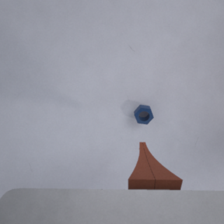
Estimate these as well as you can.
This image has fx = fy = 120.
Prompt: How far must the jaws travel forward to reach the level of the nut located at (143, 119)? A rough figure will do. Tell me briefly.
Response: Around 0.03 metres to go.

